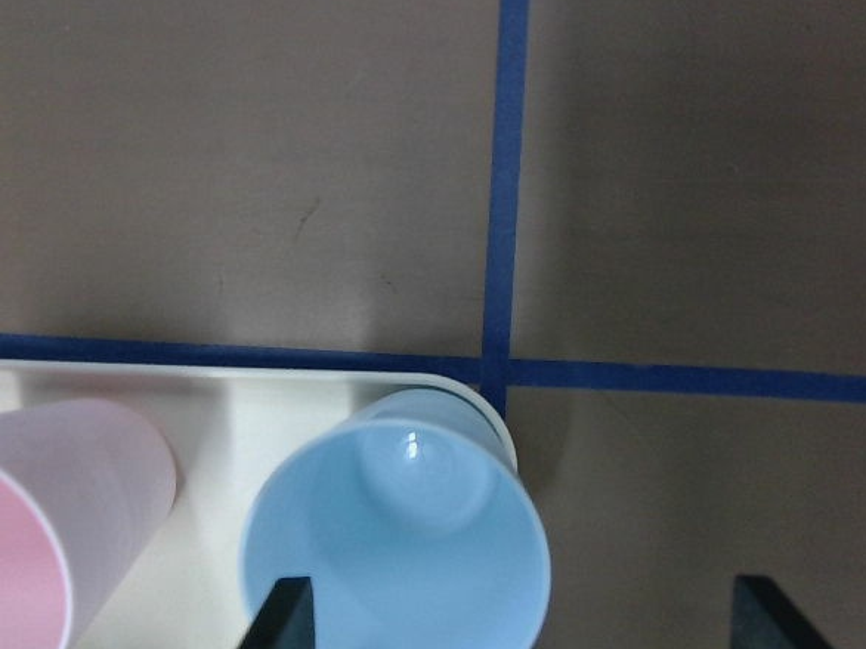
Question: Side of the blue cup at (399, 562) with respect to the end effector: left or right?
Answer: left

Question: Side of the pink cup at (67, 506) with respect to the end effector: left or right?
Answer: left

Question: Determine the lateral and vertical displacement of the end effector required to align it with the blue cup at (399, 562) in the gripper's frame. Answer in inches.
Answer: 2 left / 1 down

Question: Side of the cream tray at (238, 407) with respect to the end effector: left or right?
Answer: left

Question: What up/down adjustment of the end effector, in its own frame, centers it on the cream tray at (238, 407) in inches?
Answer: 1 up

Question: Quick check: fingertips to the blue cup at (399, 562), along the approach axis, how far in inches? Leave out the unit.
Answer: 3

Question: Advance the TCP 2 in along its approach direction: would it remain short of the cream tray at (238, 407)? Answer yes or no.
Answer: Yes.

